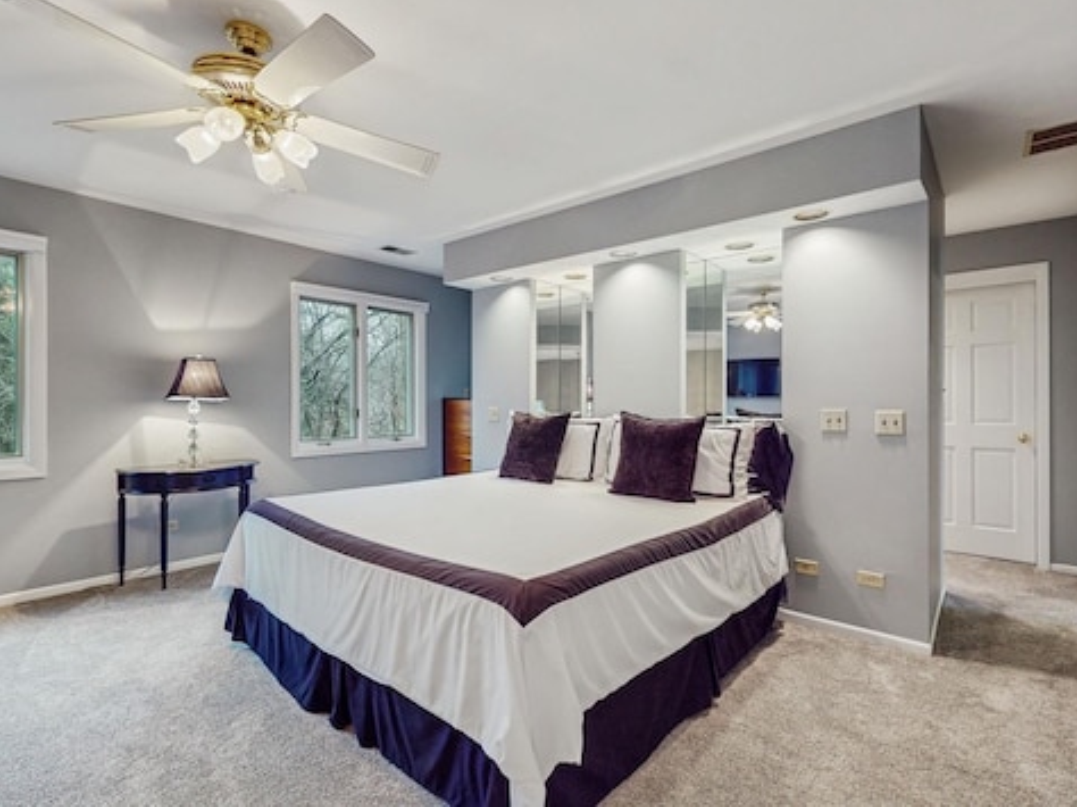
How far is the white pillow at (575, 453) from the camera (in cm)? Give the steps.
Edges: (582, 418), (573, 481)
True size ≈ 40.0 cm
Size in the image = sqrt((582 - 573)^2 + (481 - 418)^2) = 64 px
Focal length ≈ 580 px
Distance = focal length * true size / size in the image = 580 * 40.0 / 64 = 362.5 cm
